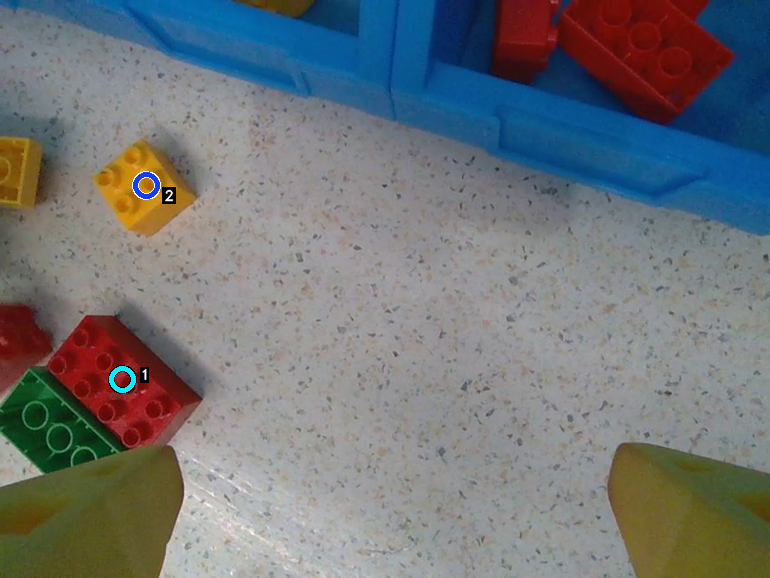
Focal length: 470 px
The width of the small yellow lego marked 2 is 3.4cm.
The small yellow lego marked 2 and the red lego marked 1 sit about 8.8cm from each other.
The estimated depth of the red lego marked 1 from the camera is 20.8cm.
